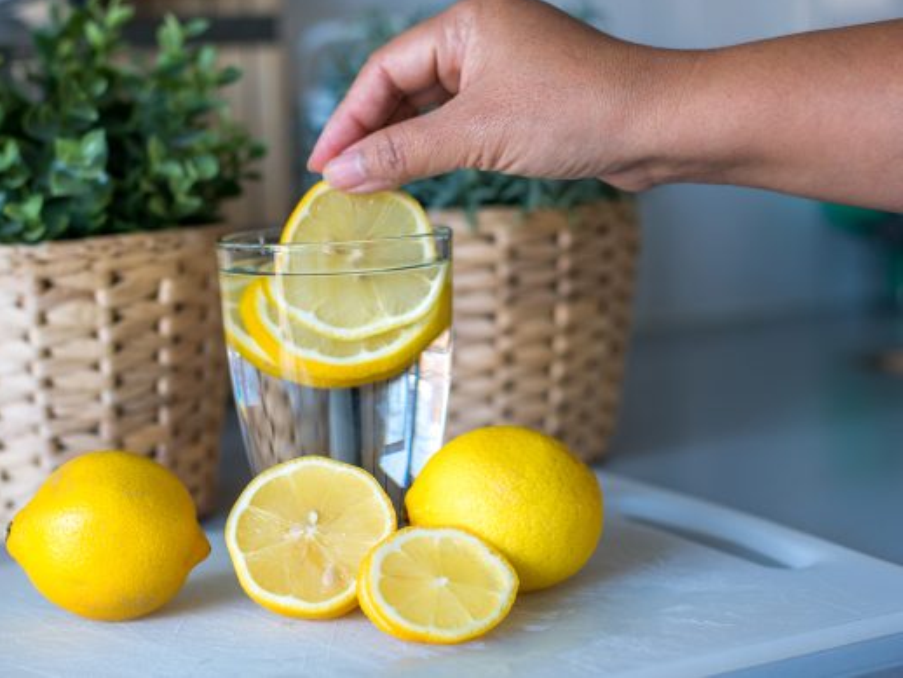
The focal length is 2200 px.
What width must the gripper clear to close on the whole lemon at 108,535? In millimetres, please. The real width of the whole lemon at 108,535 is roughly 59 millimetres.
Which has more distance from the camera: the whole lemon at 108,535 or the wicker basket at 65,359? Between the whole lemon at 108,535 and the wicker basket at 65,359, the one that lies farther from the camera is the wicker basket.
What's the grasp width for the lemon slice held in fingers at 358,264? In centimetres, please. The lemon slice held in fingers at 358,264 is roughly 6 centimetres across.
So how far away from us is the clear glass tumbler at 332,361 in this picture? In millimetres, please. The clear glass tumbler at 332,361 sits 804 millimetres from the camera.
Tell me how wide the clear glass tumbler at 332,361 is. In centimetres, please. The real-world width of the clear glass tumbler at 332,361 is close to 9 centimetres.
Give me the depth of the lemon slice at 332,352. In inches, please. The lemon slice at 332,352 has a depth from the camera of 32 inches.
